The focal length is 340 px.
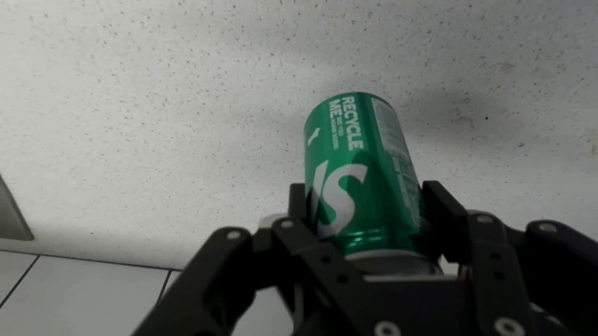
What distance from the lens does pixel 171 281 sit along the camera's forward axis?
523 millimetres

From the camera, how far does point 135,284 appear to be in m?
0.51

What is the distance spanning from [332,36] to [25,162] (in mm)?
390

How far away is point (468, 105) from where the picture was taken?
33.1 centimetres

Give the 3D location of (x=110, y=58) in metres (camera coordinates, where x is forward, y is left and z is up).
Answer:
(0.318, 0.179, 0.098)

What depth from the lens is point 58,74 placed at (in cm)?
33.1

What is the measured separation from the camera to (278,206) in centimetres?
43.4

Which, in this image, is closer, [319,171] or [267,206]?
[319,171]

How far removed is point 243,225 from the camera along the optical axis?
1.510ft

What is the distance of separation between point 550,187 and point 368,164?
356 millimetres

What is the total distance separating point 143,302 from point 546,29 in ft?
1.88

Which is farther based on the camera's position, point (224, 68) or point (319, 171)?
point (224, 68)

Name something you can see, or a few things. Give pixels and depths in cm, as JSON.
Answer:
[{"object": "can", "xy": [359, 158], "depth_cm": 15.2}]

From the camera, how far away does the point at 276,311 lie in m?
0.51

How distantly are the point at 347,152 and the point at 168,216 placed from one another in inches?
14.54

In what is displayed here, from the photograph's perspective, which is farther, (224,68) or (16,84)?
(16,84)

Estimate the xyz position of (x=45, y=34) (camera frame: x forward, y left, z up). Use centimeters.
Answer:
(30.6, 23.0, 11.7)

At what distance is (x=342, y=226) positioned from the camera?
0.13 m
